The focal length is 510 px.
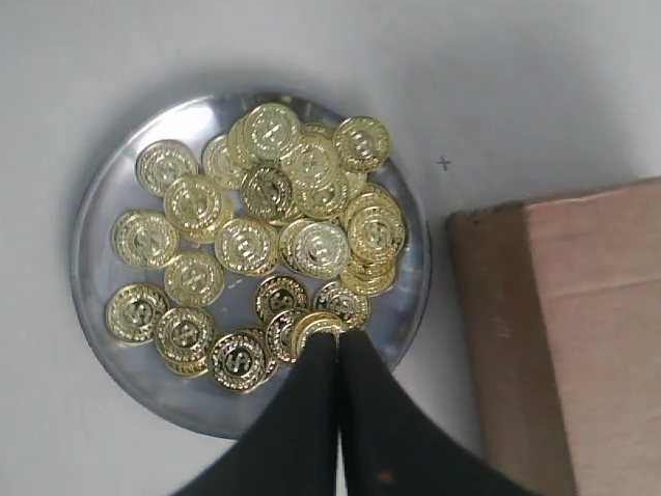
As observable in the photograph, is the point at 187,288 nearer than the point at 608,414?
No

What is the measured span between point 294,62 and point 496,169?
0.140 meters

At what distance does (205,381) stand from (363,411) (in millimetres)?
227

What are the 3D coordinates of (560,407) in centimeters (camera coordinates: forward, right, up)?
(20.2, 8.9, -6.1)

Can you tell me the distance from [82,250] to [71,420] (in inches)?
3.73

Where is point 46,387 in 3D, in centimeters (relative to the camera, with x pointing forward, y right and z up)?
(29.1, -15.9, -7.8)

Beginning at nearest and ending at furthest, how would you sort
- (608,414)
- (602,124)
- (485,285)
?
(608,414) < (485,285) < (602,124)

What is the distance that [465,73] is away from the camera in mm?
315

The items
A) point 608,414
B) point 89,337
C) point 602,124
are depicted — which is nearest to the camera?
point 608,414

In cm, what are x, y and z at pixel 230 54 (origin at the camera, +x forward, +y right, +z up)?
(30.8, -6.0, 11.8)

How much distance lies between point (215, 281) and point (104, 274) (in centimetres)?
6.2

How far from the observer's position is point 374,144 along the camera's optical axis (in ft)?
0.968

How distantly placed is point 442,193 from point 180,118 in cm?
16.2

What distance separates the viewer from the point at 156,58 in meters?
0.305

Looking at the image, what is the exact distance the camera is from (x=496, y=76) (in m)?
0.316

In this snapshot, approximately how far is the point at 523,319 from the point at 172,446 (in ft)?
0.665

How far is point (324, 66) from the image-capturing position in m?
0.310

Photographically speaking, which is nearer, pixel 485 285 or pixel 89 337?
pixel 485 285

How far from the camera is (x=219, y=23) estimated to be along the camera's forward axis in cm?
30.9

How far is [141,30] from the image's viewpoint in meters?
0.306

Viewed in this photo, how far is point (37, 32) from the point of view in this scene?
0.994ft

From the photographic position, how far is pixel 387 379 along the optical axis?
9.4 centimetres

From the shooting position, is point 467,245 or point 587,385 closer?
point 587,385
